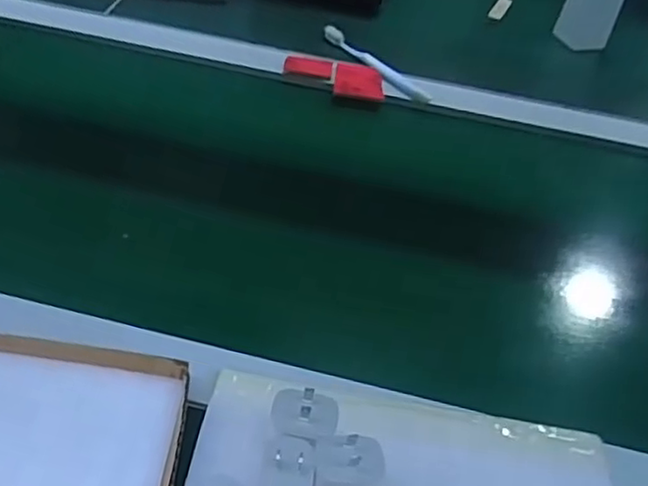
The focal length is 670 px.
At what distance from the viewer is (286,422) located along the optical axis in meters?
0.41

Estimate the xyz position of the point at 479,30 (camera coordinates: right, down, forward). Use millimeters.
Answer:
(219, -300, 962)

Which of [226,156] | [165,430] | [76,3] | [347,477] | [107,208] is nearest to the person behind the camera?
[347,477]

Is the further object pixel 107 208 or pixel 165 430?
pixel 107 208

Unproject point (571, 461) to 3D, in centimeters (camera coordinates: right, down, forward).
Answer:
(16.3, 14.4, 45.4)

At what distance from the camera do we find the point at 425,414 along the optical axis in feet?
1.56

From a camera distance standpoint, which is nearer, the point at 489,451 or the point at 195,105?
the point at 489,451

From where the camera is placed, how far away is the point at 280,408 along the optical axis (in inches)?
16.09

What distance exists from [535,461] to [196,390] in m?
0.23

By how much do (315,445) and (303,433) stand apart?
0.01 metres

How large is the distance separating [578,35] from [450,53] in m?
0.17

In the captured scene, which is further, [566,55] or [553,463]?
[566,55]

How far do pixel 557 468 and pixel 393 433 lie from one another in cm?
10.7

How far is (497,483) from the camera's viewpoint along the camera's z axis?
438 millimetres

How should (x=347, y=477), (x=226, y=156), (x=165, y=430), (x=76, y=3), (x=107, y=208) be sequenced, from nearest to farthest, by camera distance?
(x=347, y=477) → (x=165, y=430) → (x=107, y=208) → (x=226, y=156) → (x=76, y=3)

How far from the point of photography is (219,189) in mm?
740

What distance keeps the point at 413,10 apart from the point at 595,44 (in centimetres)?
25.2

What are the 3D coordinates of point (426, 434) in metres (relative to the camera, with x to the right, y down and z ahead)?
(0.069, 0.130, 0.459)

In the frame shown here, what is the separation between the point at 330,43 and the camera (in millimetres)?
860

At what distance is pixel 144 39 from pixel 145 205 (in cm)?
24.3

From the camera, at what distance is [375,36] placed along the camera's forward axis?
3.165ft

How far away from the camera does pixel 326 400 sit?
1.363ft

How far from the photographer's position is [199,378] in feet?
1.54
